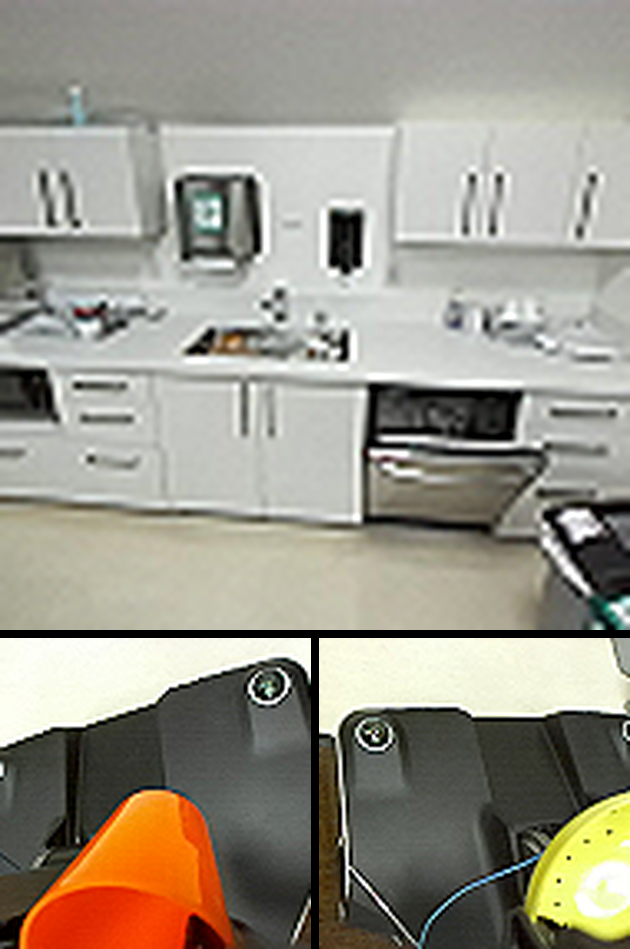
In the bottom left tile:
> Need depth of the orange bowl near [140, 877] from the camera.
8.6 centimeters
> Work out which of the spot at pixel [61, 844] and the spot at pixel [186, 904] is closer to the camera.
the spot at pixel [186, 904]
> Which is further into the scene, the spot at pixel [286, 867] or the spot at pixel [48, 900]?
the spot at pixel [286, 867]
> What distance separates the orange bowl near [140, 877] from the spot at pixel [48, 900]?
2.9 centimeters
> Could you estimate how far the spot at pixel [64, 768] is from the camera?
54.7 centimeters
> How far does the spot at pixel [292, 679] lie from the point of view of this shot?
40.4 centimeters
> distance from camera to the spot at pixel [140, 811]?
14.0 centimeters
